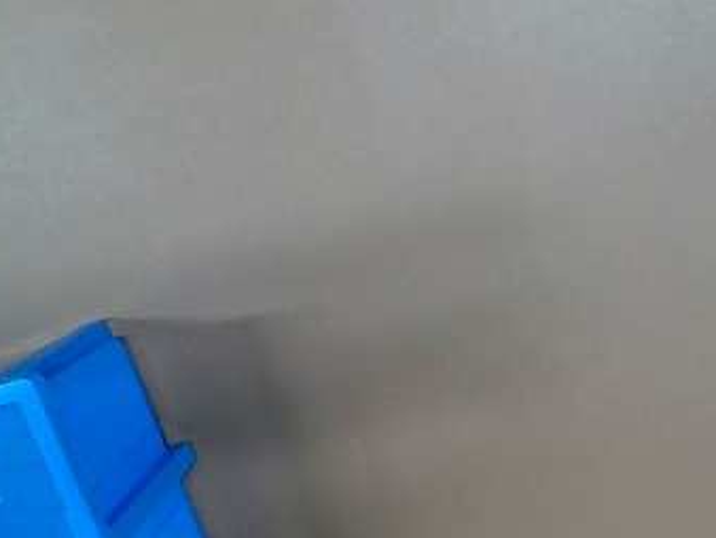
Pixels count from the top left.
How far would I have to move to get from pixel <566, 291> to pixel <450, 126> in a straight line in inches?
5.9
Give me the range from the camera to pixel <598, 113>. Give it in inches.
22.4
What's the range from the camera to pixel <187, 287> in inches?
26.1
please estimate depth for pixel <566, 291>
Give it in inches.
23.8
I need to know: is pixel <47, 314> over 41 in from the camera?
nope
